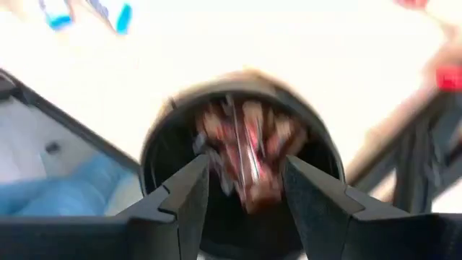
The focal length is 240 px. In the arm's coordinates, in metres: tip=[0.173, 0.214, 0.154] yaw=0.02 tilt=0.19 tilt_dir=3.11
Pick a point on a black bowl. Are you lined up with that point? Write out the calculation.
Black bowl: pixel (162, 144)
Going straight down, the gripper lands at: (262, 116)
Error right in the picture: about -0.072 m
Error up in the picture: about -0.018 m
Picture right, in the arm's axes = (cos(yaw), sin(yaw)) = (cos(0.02), sin(0.02)) = (1.000, 0.020)
Picture up, in the arm's axes = (-sin(yaw), cos(yaw)) = (-0.020, 1.000)
Move = error right * picture right + error up * picture up = -0.072 * (1.000, 0.020) + (-0.018) * (-0.020, 1.000) = (-0.072, -0.019) m
Goal = tip + move = (0.173, 0.214) + (-0.072, -0.019) = (0.101, 0.195) m
Length of the move = sqrt((-0.072)^2 + (-0.019)^2) = 0.074 m
Lined up (within 0.02 m)? 0.074 >= 0.02, so no
